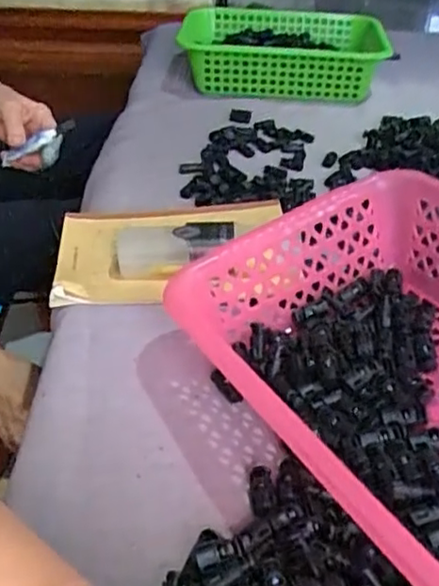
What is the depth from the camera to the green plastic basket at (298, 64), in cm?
96.0
